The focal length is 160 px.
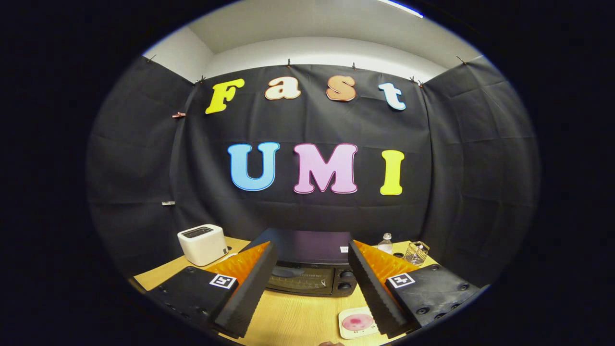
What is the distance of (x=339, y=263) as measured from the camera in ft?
1.042

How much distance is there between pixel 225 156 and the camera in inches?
33.02

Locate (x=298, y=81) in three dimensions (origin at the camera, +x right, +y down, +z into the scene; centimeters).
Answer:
(-9.4, -74.5, 85.2)

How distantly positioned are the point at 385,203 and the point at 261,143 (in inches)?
32.65

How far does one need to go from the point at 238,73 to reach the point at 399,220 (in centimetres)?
167.1

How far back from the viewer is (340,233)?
516 millimetres

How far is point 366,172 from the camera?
864 millimetres

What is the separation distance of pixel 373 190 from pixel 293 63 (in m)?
1.179

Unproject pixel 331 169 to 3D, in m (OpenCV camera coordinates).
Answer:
(0.107, -0.060, 0.860)

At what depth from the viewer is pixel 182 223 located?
77.6cm

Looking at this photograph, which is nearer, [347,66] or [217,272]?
[217,272]

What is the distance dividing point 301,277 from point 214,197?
2.456ft

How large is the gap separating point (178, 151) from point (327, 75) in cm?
120.1

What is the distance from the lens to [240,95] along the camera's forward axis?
0.835 meters

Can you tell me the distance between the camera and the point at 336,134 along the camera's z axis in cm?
86.2

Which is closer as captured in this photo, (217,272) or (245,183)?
(217,272)

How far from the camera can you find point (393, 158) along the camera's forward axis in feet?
2.848

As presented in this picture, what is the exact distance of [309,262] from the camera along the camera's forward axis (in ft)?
1.066

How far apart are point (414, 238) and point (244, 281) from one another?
117.9 cm

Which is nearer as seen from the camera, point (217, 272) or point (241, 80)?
point (217, 272)

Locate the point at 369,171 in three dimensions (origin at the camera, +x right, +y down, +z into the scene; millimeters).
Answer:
(328, -50, 864)
